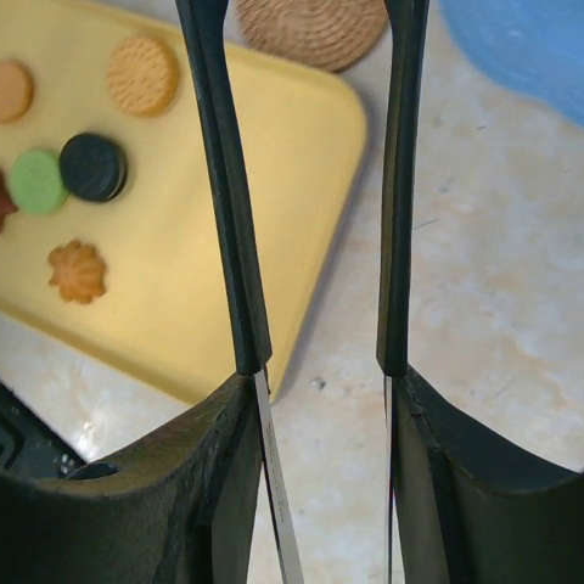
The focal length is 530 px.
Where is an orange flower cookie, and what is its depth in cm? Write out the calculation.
Position in the image: (79, 268)
Opposite edges: (77, 240), (77, 301)
Apparent size = 301 - 240 = 61 px
Actual size ~ 4.2 cm
Distance from the camera = focal length * actual size / apparent size = 530 * 4.2 / 61 = 36.5 cm
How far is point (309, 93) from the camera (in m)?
0.314
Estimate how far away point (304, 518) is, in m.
0.350
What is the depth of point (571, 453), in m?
0.304
